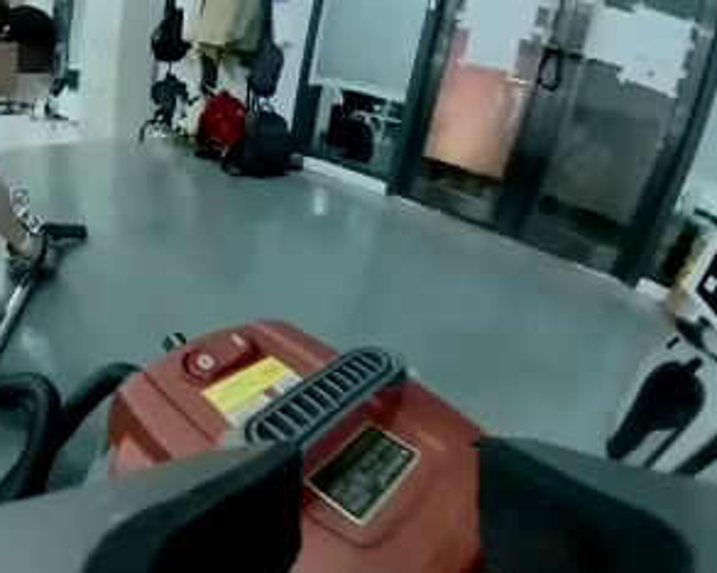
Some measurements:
farther target (the point at [307, 86], the point at [152, 206]) = The point at [307, 86].
camera-to-point at [108, 216] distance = 4.7 feet.
the point at [512, 84] z distance from camera = 6.3 feet.
